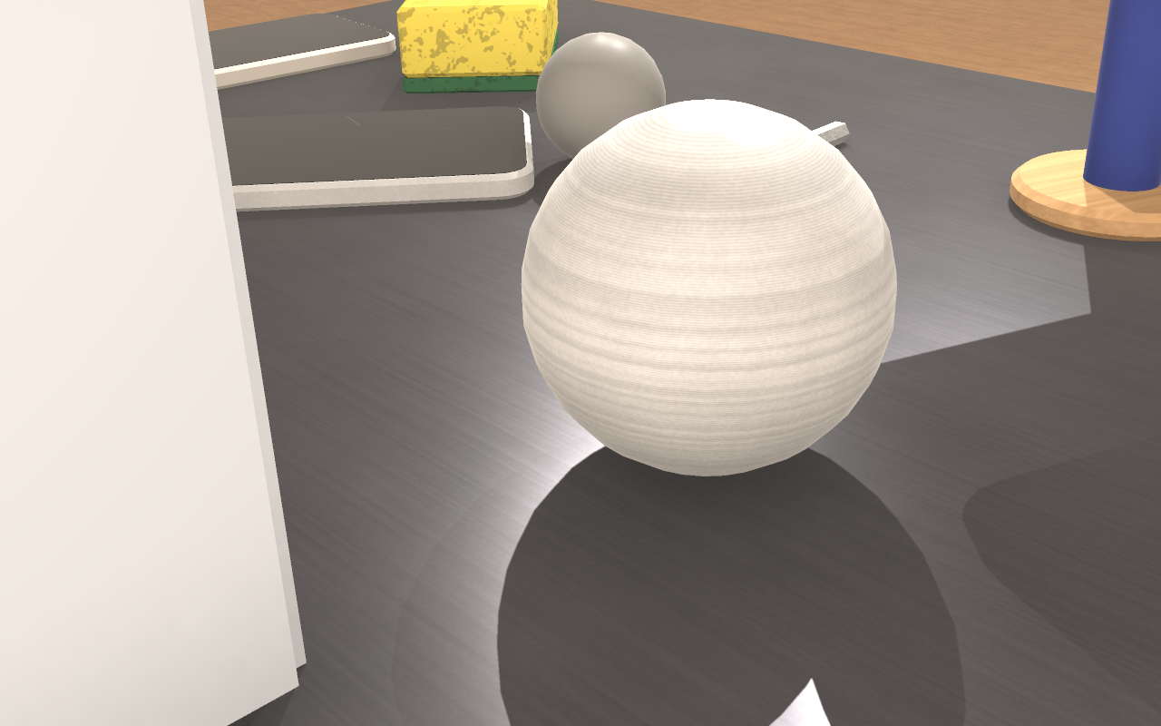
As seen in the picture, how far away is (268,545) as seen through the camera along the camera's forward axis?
176mm

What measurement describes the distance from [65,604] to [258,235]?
226 mm

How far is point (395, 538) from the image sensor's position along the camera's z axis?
0.233 m

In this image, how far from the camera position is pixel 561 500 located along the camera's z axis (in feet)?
0.798

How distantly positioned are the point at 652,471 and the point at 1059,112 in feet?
0.919

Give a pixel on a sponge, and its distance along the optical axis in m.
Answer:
(475, 44), 0.494 m

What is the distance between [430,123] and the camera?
0.438m

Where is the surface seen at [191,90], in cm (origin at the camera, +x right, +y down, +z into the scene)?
(-4.4, -3.1, 14.8)

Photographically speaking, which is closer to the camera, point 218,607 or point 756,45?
point 218,607

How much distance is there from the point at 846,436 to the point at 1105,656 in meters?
0.074

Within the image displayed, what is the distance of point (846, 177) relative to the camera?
22.3 centimetres

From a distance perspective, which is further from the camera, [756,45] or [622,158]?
[756,45]

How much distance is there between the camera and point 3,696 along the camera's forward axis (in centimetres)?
15.6

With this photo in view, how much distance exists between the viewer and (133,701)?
0.555ft

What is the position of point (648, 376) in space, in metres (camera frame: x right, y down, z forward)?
(0.011, 0.002, 0.214)

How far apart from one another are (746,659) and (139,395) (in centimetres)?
10.0

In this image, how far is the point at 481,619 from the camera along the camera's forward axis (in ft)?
0.696

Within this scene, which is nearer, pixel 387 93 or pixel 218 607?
pixel 218 607
